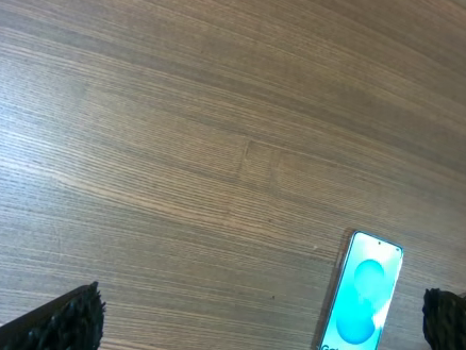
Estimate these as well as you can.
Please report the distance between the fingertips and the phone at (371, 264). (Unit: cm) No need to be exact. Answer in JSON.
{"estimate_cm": 32}

